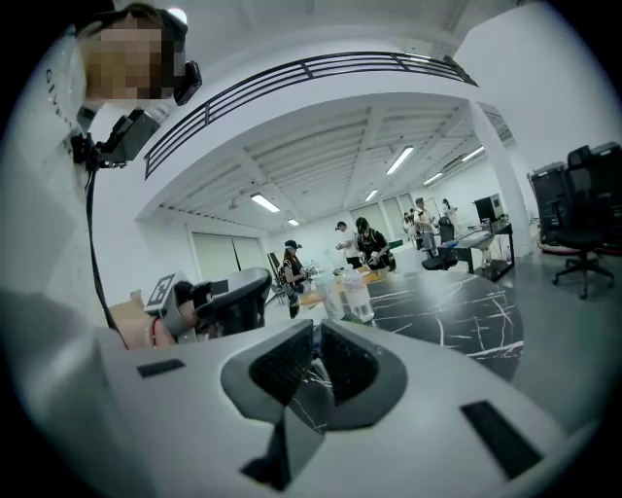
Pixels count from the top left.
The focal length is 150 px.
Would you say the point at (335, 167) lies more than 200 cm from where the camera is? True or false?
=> True.
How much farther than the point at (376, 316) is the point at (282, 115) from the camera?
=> 75 cm.
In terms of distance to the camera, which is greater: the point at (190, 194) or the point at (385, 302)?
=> The point at (190, 194).
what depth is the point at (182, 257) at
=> 237 cm.
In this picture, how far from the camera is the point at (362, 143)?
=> 234 cm.
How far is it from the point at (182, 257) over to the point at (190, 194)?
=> 127 cm.
